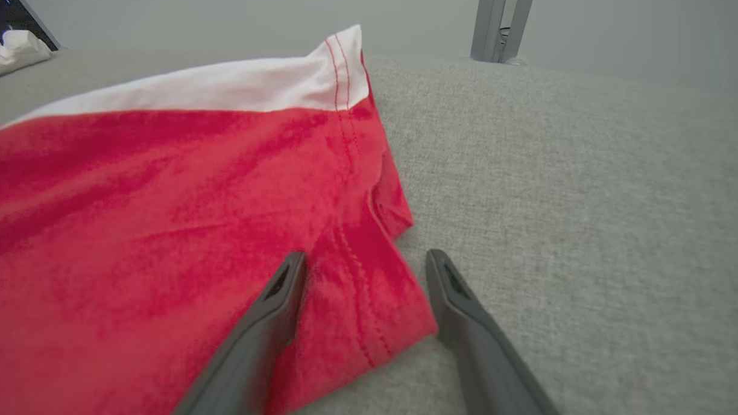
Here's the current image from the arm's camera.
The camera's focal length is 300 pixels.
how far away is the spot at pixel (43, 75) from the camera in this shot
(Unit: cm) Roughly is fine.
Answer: Approximately 27 cm
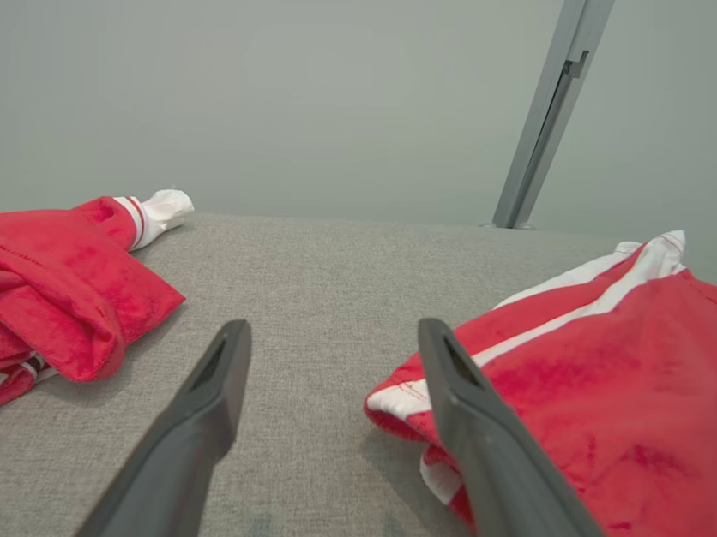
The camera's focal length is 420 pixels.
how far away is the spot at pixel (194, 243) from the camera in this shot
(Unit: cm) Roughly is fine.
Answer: Approximately 32 cm
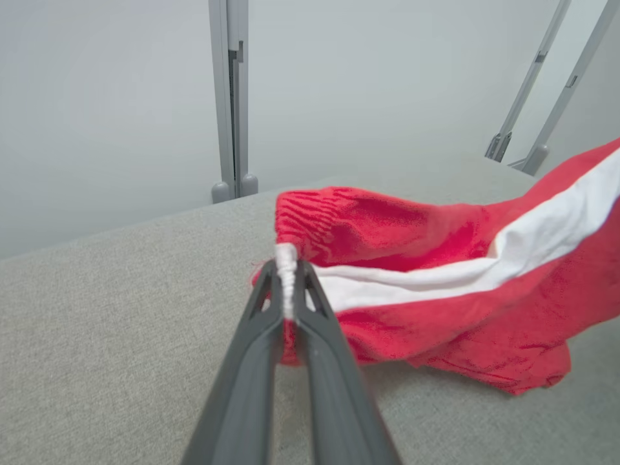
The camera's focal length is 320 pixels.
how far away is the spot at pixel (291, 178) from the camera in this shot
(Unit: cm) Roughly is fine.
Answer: Approximately 80 cm
